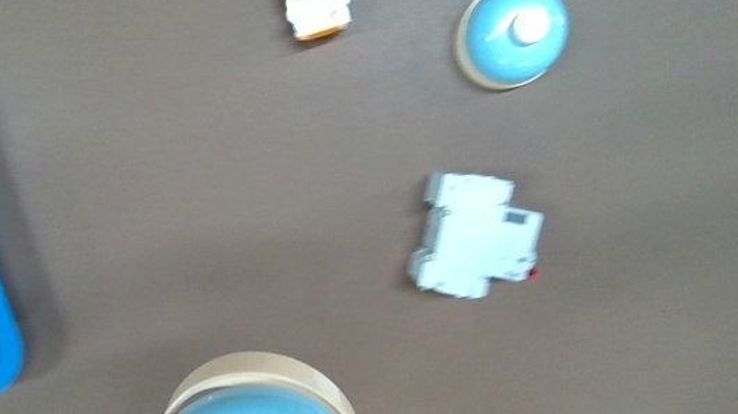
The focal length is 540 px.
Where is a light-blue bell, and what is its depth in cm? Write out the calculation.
Location: (516, 25)
Opposite edges: (476, 0), (546, 70)
Apparent size = sqrt((546 - 476)^2 + (70 - 0)^2) = 99 px
Real size: about 6.1 cm
Distance from the camera = focal length * real size / apparent size = 540 * 6.1 / 99 = 33.3 cm
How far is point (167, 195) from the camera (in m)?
0.37
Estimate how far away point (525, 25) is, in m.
0.31
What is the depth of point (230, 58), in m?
0.35
